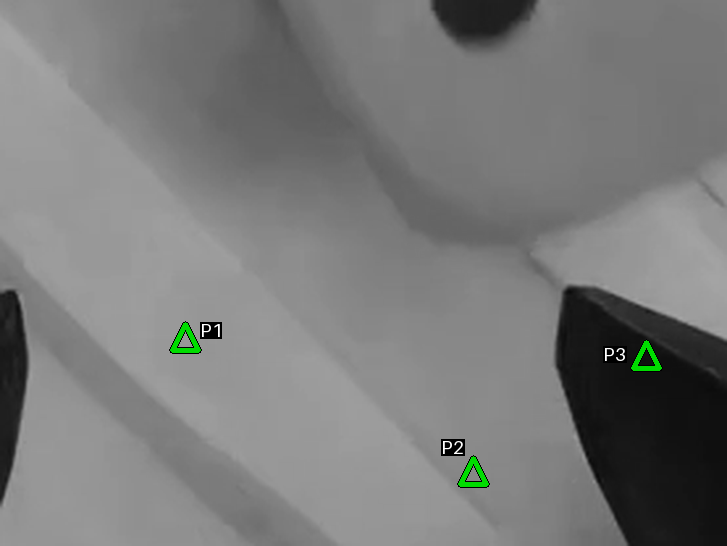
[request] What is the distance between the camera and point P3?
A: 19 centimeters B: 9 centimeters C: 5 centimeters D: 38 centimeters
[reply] B
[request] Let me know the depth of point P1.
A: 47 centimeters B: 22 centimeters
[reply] B
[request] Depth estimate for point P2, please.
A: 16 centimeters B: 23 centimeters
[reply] B
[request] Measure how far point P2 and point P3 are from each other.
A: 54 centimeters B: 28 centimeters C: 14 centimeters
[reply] C
